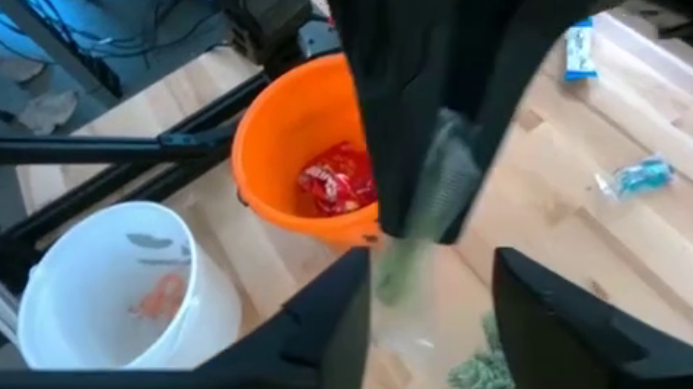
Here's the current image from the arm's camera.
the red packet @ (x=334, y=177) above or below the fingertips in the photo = above
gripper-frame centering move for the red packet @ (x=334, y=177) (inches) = left 3; down 3
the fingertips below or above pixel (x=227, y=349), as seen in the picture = above
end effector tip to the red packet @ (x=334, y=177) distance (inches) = 13
